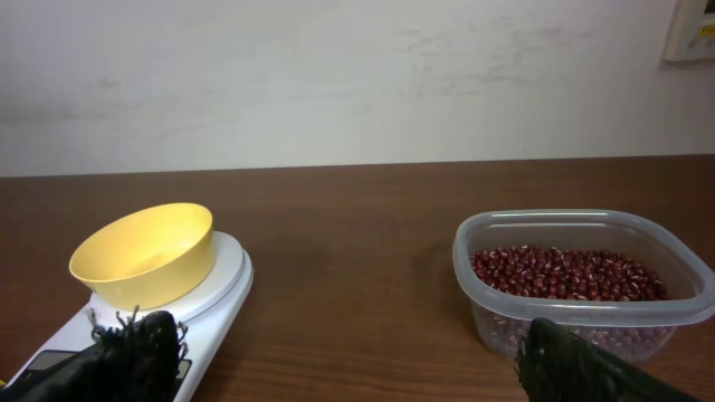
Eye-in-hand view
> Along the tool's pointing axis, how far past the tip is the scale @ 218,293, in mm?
189 mm
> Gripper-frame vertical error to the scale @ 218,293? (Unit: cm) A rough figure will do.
down by 14 cm
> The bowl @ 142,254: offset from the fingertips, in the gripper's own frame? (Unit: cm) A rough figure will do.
left by 22 cm, then down by 13 cm, then forward by 24 cm
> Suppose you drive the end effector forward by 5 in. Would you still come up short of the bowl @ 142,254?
yes
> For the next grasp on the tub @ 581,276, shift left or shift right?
right
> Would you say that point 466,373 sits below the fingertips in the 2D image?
yes
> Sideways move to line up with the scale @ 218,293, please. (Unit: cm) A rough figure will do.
left by 12 cm
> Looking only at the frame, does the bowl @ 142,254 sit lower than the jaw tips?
no
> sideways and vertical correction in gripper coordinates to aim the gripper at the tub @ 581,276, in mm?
right by 175 mm, then down by 98 mm
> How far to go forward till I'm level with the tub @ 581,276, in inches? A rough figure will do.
6 in
